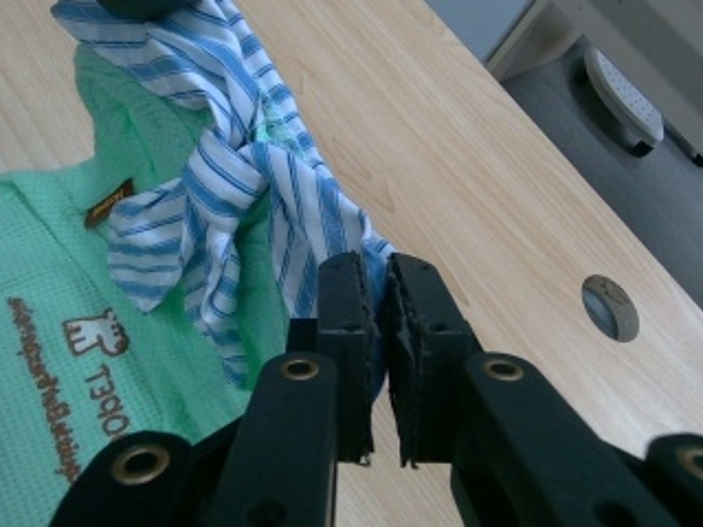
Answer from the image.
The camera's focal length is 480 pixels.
Input: Would you say the surface at (519,119) is behind the surface at (679,194), depth-wise, from the camera's view? Return a boolean.
Output: False
Input: Would you say the surface at (407,503) is behind the surface at (484,174), depth-wise, from the camera's view? Return a boolean.
Output: False
Input: Would you say the surface at (552,242) is behind the surface at (427,389), depth-wise, from the camera's view? Return a boolean.
Output: True
